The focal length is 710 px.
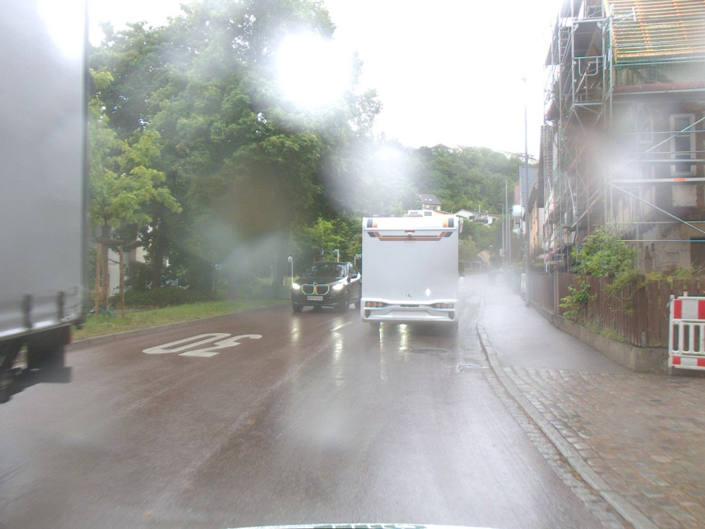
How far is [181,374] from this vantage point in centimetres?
996

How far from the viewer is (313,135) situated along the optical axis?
23.2 meters

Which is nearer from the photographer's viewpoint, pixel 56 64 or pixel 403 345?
pixel 56 64

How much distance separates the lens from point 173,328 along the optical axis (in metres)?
16.6

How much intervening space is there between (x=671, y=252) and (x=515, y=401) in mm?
11325

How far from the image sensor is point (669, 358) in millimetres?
9957

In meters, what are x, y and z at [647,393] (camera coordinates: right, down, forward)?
(3.57, 1.48, 8.72)

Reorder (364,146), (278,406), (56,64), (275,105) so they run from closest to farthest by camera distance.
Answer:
(56,64)
(278,406)
(275,105)
(364,146)

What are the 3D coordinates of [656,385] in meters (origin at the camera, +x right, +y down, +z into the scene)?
(4.02, 1.53, 9.53)

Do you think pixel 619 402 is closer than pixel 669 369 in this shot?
Yes

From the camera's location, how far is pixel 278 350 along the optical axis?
12.9 meters

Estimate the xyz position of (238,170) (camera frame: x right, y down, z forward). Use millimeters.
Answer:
(-3758, -2937, 23228)

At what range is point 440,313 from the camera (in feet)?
51.7

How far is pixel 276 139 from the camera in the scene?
22.6 meters

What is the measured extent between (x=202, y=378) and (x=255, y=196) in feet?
55.7

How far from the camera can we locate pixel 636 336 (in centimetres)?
1068

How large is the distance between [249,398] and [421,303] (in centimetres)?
791

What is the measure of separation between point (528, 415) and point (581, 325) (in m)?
7.00

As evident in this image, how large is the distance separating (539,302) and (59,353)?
68.0 ft

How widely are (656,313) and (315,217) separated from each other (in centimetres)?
2705

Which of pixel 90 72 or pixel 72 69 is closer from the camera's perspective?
pixel 72 69

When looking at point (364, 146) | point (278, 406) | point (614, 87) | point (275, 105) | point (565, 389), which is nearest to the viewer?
point (278, 406)

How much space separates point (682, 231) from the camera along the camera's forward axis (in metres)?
17.8
